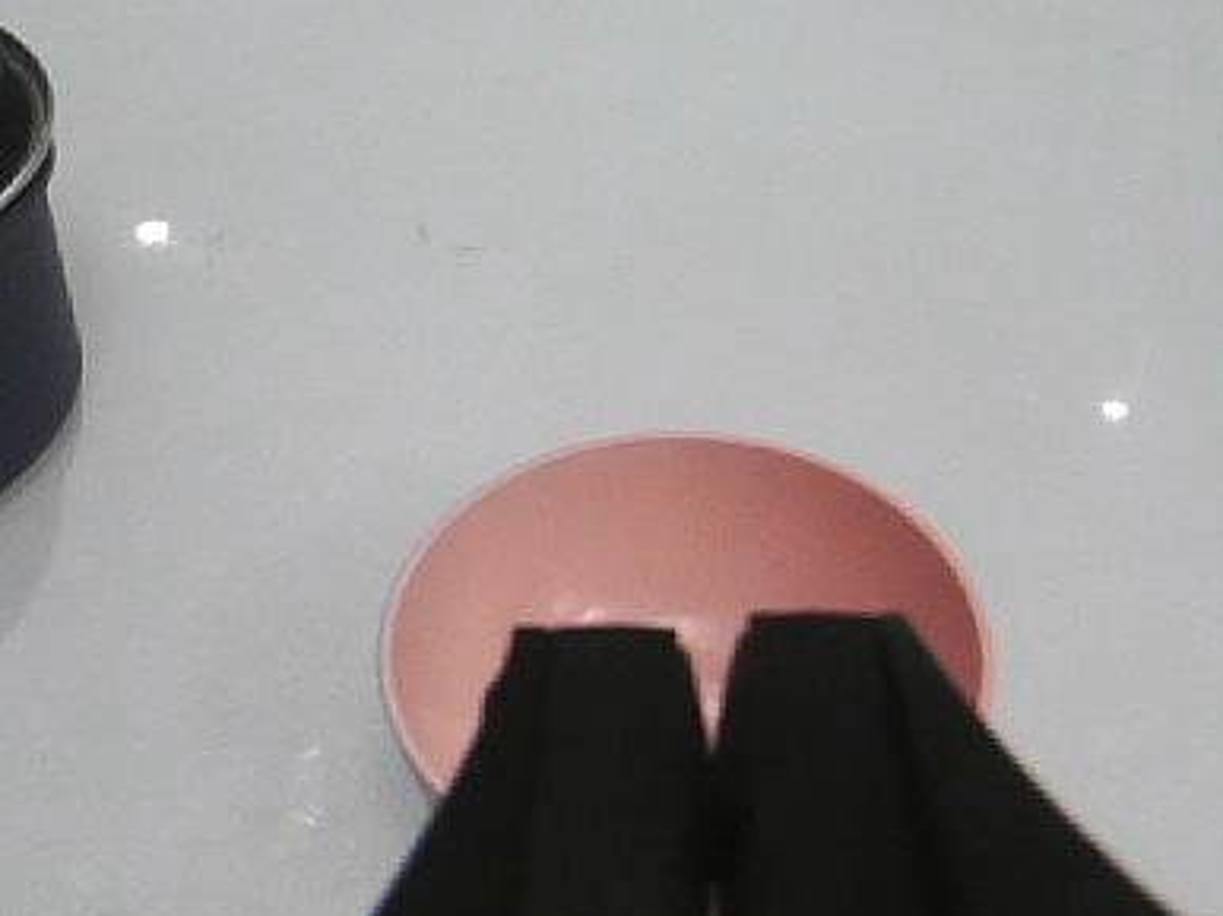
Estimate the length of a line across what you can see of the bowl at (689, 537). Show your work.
Actual size ≈ 13.3 cm
Edges: (385, 636), (946, 548)
Apparent size = √((946 − 385)² + (636 − 548)²) = 568 px
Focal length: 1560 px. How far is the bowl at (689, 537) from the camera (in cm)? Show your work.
Distance = focal length × actual size ÷ apparent size = 1560 × 13.3 ÷ 568 = 36.5 cm
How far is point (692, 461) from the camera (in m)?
0.40
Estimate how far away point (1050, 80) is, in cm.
71.0
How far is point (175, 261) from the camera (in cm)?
56.5
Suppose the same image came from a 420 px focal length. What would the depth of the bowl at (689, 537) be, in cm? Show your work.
Distance = focal length × actual size ÷ apparent size = 420 × 13.3 ÷ 568 = 9.8 cm
